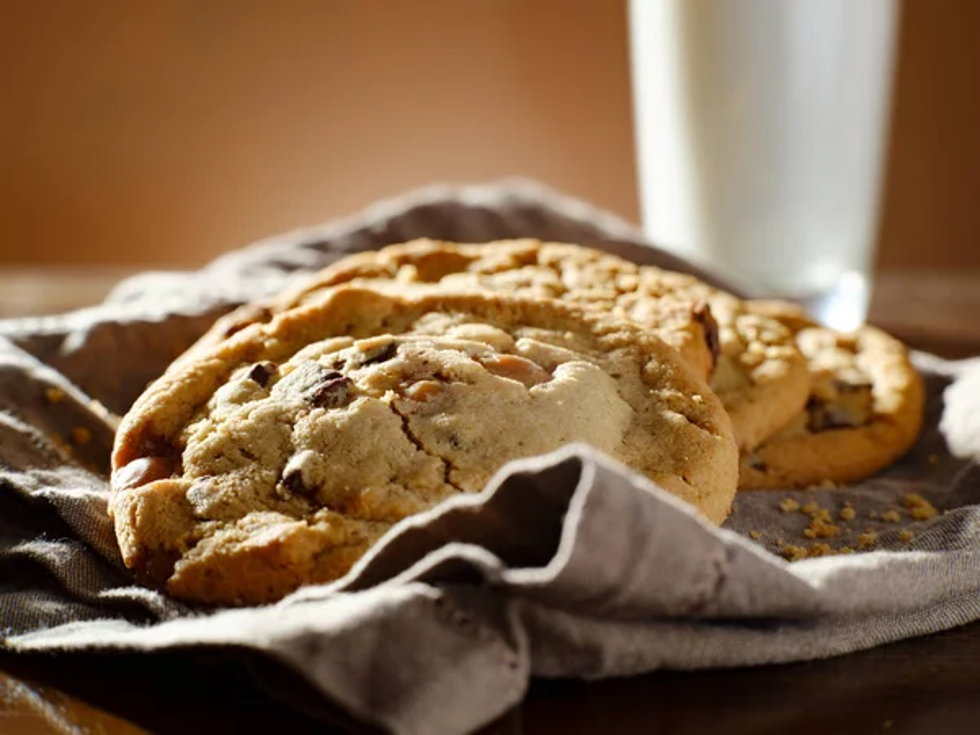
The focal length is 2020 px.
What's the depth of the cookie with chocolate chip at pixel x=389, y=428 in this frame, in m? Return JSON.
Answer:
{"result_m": 0.274}
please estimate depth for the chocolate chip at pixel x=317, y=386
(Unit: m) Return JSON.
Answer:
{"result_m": 0.283}
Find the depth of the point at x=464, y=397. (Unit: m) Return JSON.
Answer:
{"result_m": 0.279}
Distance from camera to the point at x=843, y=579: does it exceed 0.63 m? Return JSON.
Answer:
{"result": false}
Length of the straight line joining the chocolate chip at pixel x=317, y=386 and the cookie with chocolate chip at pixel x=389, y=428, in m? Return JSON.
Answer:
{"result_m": 0.014}
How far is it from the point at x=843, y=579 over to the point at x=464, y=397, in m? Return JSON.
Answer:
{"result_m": 0.058}
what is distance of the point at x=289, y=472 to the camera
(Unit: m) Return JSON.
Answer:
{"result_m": 0.270}
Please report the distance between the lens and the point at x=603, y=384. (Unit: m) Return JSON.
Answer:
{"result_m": 0.287}
